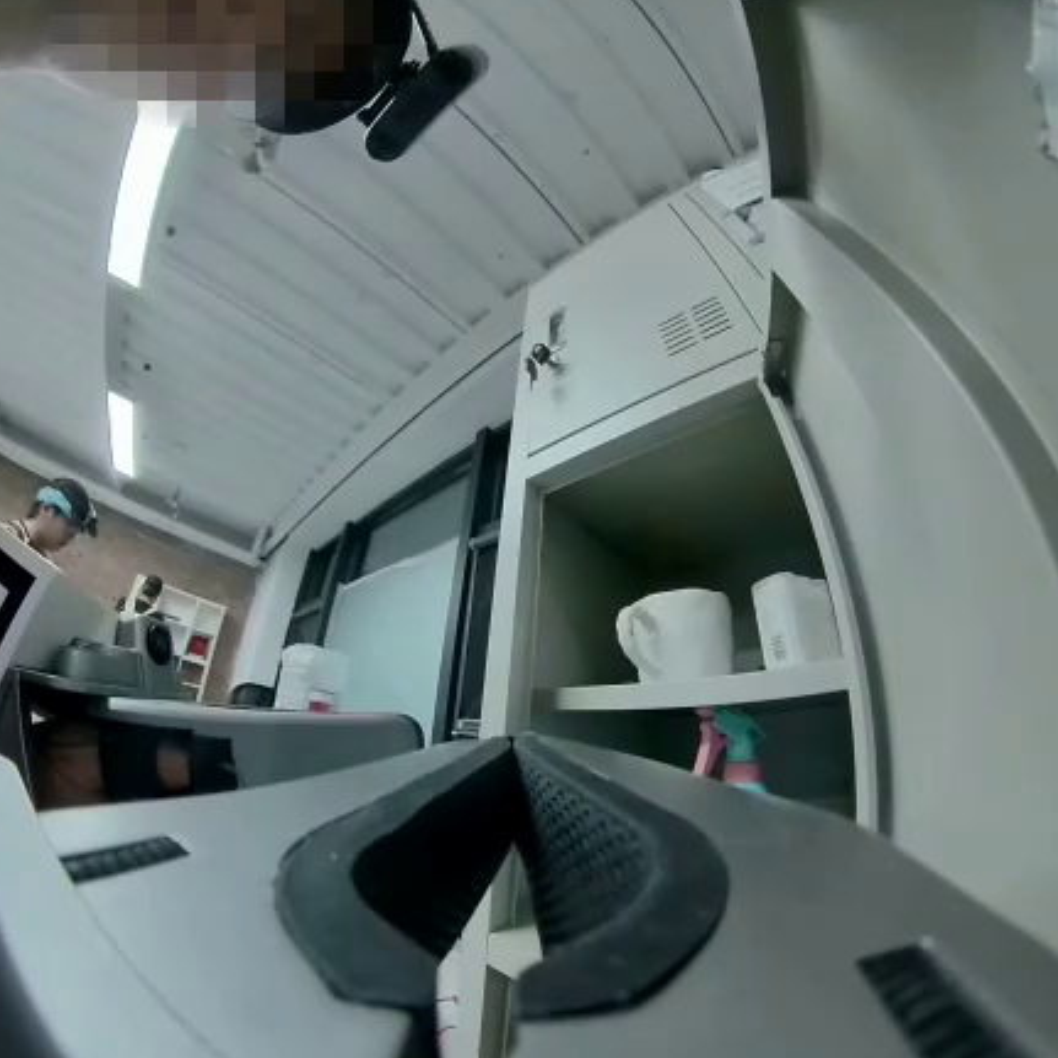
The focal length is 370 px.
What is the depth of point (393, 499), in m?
2.749
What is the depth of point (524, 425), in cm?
44.8
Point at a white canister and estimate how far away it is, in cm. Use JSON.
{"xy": [791, 617], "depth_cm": 25.5}
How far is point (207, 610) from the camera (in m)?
3.491
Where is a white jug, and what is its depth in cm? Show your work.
Location: (678, 632)
Opposite edges: (620, 642), (730, 628)
Span in pixels = sqrt((730 - 620)^2 + (642 - 628)^2) = 111 px
True span ≈ 10.4 cm
Depth = focal length * true span / span in pixels = 370 * 10.4 / 111 = 34.7 cm
